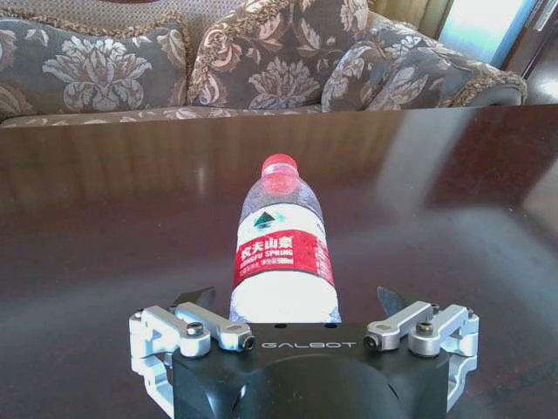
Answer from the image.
**Need to know the nearer one: the spot at column 70, row 400 or the spot at column 425, row 59.**
the spot at column 70, row 400

**Which lies at the greater depth: the spot at column 523, row 342 or the spot at column 475, row 198?**
the spot at column 475, row 198

**please estimate depth for the spot at column 282, row 48
I need it in millimetres. No need to be exact.**
~1299mm

**How far away from the viewer does the spot at column 379, row 91 sit in millimetres? No need to be exact.**
~1159mm

**i need the depth for the spot at column 77, row 103
I need it in millimetres. No need to be exact.**
~1123mm

